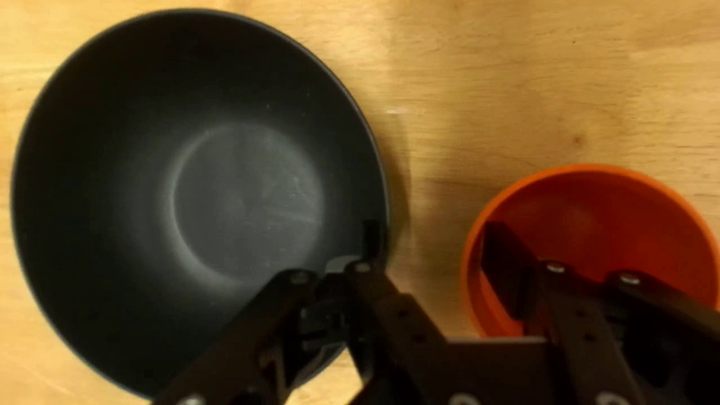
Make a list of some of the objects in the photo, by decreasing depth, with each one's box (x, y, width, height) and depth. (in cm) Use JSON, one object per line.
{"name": "black bowl", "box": [12, 10, 376, 387], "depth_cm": 23.3}
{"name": "orange bowl", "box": [461, 164, 259, 172], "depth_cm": 20.3}

